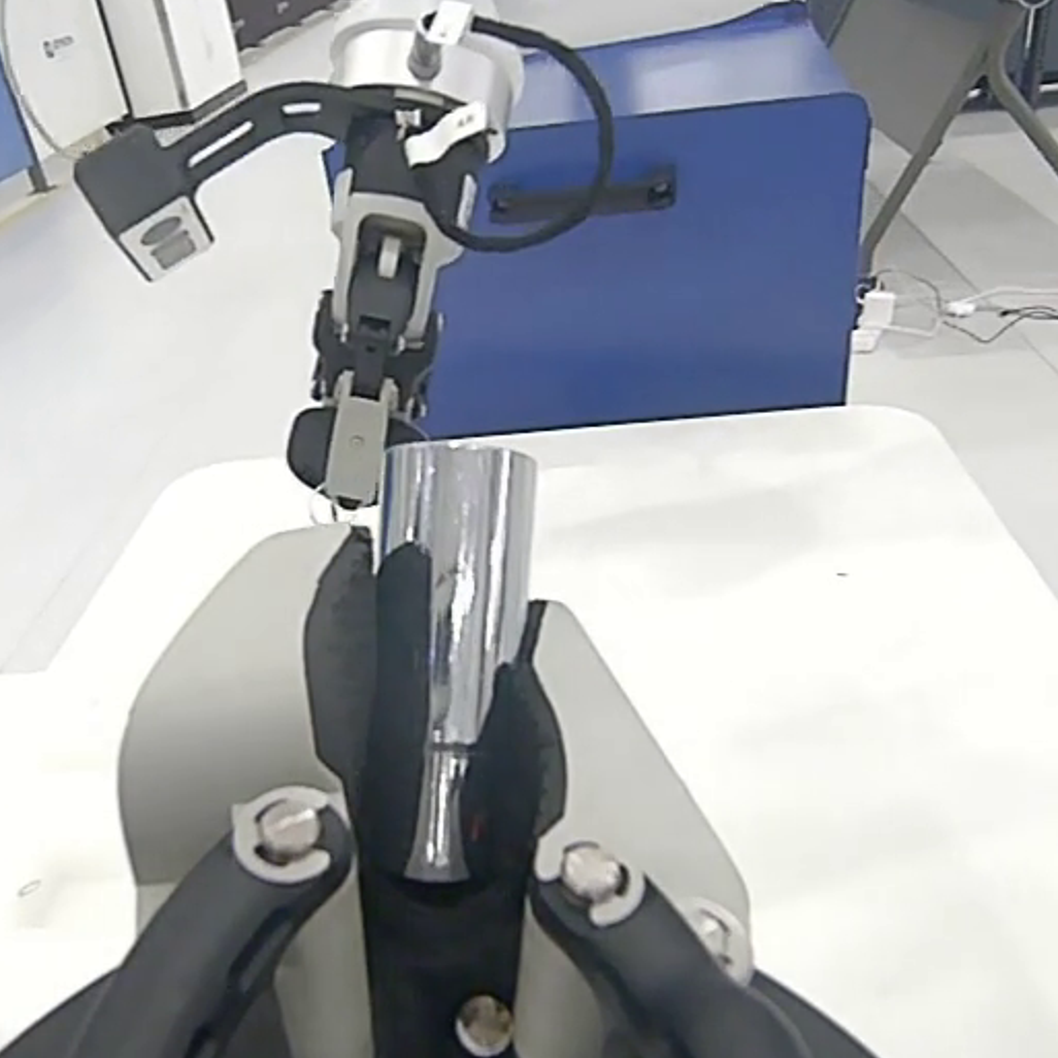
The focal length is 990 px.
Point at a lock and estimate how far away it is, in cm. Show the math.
Pixel: (454, 547)
Endpoints: (455, 442), (455, 881)
Apparent size = 881 − 442 = 439 px
True size ≈ 5.4 cm
Depth = focal length × true size / apparent size = 990 × 5.4 / 439 = 12.2 cm
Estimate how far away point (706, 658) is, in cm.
53.9
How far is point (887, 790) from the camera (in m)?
0.442
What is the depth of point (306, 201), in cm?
408.5
